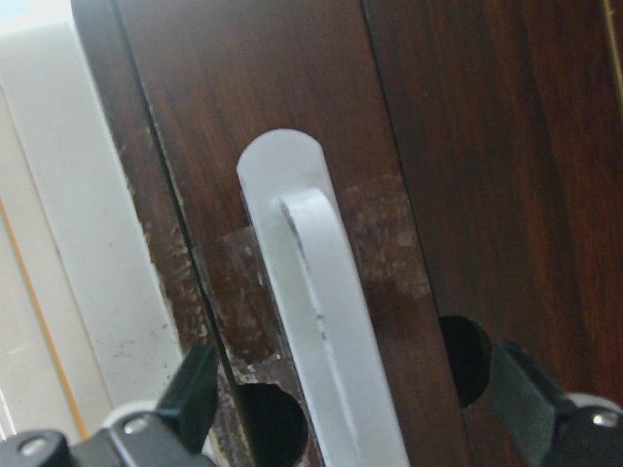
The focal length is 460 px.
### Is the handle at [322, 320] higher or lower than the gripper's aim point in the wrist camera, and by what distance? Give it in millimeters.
Up by 20 mm.

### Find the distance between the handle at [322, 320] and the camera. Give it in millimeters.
127 mm.

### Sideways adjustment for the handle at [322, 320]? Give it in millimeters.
Left by 10 mm.

